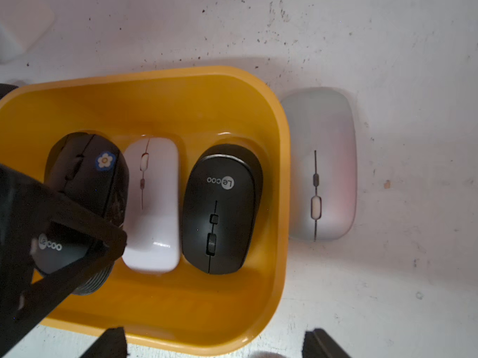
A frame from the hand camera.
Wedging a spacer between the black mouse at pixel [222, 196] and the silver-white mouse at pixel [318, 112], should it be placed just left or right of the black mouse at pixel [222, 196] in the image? Right.
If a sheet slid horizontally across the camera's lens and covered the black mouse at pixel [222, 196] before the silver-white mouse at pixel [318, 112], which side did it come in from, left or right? Left.
